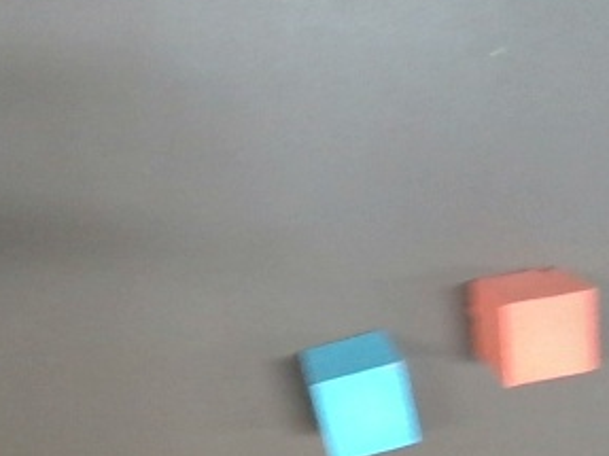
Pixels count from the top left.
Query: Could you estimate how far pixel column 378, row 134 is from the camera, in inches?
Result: about 21.9 in
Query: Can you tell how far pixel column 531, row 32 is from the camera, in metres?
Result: about 0.555 m
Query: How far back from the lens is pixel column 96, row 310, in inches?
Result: about 21.9 in
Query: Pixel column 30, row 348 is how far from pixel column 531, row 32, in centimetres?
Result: about 40.1 cm
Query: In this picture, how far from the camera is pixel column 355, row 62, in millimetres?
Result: about 543 mm
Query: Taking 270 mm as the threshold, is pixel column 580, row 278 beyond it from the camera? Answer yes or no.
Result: yes
